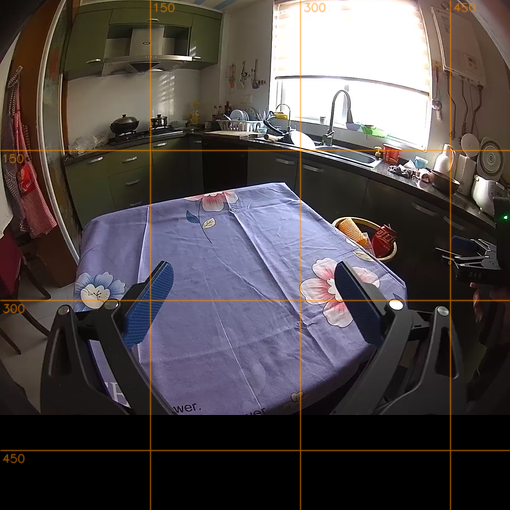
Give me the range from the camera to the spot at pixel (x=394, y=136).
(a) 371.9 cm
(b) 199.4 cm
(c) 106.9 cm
c
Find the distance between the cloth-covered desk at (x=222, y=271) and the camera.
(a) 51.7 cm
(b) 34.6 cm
b
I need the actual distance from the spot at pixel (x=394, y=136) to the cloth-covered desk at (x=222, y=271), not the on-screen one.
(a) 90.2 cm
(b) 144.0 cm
b
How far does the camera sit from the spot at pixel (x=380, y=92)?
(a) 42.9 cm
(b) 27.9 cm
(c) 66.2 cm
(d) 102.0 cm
d
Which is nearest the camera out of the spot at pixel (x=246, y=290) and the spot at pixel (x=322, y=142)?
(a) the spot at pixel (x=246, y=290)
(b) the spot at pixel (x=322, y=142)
a
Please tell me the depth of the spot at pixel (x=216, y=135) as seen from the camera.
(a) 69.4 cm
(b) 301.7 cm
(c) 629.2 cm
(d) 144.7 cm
d
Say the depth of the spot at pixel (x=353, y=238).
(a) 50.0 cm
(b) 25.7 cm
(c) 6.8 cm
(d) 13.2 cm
a
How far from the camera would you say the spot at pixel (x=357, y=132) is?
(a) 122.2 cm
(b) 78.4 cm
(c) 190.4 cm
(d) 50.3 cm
a
